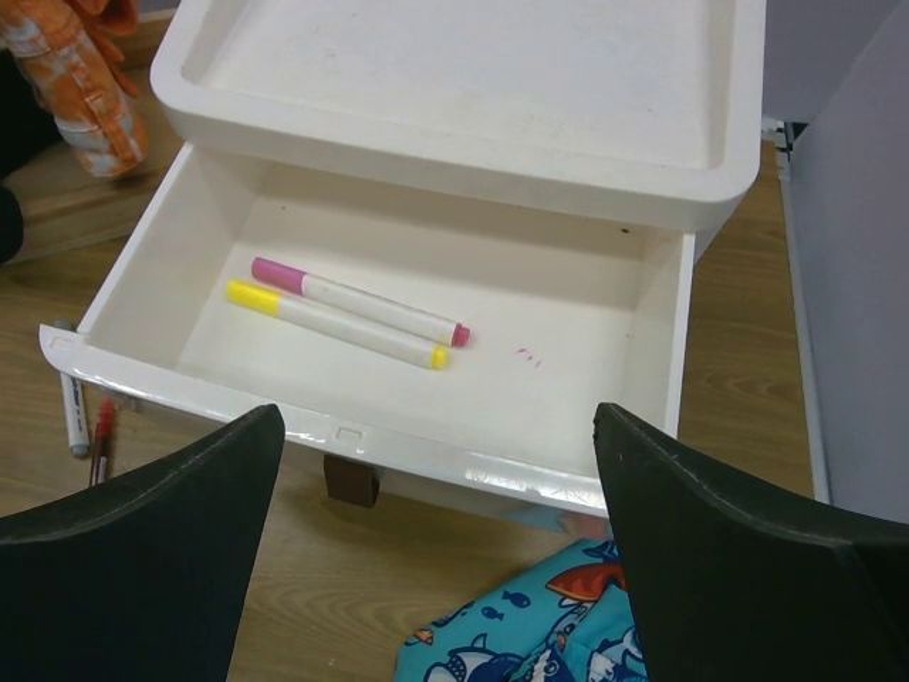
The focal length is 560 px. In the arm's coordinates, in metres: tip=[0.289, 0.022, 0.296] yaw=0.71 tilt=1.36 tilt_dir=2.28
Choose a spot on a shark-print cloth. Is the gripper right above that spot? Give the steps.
Shark-print cloth: at (557, 624)
Spot straight below the gripper: (437, 476)
Gap right in the picture ~ 0.077 m
Gap up in the picture ~ -0.046 m
Picture right, in the arm's axes = (cos(yaw), sin(yaw)) = (cos(0.71), sin(0.71)) = (0.758, 0.652)
Picture up, in the arm's axes = (-sin(yaw), cos(yaw)) = (-0.652, 0.758)
Move = gap right * picture right + gap up * picture up = 0.077 * (0.758, 0.652) + (-0.046) * (-0.652, 0.758) = (0.088, 0.015) m
New position = tip + move = (0.289, 0.022) + (0.088, 0.015) = (0.377, 0.037) m
Length of the move = sqrt(0.088**2 + 0.015**2) = 0.089 m
Lined up (within 0.02 m)? 0.089 >= 0.02, so no
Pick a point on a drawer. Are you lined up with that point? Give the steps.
Drawer: at (573, 301)
Spot straight below the gripper: (437, 476)
Gap right in the picture ~ 0.072 m
Gap up in the picture ~ 0.110 m
Picture right, in the arm's axes = (cos(yaw), sin(yaw)) = (cos(0.71), sin(0.71)) = (0.758, 0.652)
Picture up, in the arm's axes = (-sin(yaw), cos(yaw)) = (-0.652, 0.758)
Move = gap right * picture right + gap up * picture up = 0.072 * (0.758, 0.652) + 0.110 * (-0.652, 0.758) = (-0.017, 0.130) m
New position = tip + move = (0.289, 0.022) + (-0.017, 0.130) = (0.272, 0.152) m
Length of the move = sqrt((-0.017)**2 + 0.130**2) = 0.131 m
Lined up (within 0.02 m)? 0.131 >= 0.02, so no
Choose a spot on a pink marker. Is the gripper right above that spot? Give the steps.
Pink marker: at (343, 297)
Spot straight below the gripper: (437, 476)
Gap right in the picture ~ -0.051 m
Gap up in the picture ~ 0.106 m
Picture right, in the arm's axes = (cos(yaw), sin(yaw)) = (cos(0.71), sin(0.71)) = (0.758, 0.652)
Picture up, in the arm's axes = (-sin(yaw), cos(yaw)) = (-0.652, 0.758)
Move = gap right * picture right + gap up * picture up = -0.051 * (0.758, 0.652) + 0.106 * (-0.652, 0.758) = (-0.108, 0.047) m
New position = tip + move = (0.289, 0.022) + (-0.108, 0.047) = (0.181, 0.069) m
Length of the move = sqrt((-0.108)**2 + 0.047**2) = 0.118 m
Lined up (within 0.02 m)? 0.118 >= 0.02, so no
